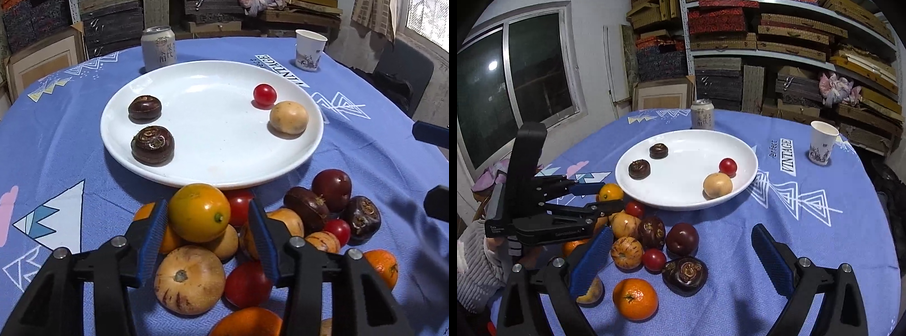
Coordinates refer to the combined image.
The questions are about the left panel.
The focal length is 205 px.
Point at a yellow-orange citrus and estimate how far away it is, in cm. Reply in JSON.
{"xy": [198, 212], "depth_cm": 10.8}
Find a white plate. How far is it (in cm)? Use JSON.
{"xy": [204, 173], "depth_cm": 18.6}
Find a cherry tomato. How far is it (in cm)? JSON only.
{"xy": [265, 94], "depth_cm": 25.6}
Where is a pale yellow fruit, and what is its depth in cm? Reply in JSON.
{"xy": [288, 118], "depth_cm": 20.7}
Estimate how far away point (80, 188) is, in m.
0.18
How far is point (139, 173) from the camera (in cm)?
15.0
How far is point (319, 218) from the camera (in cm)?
12.4
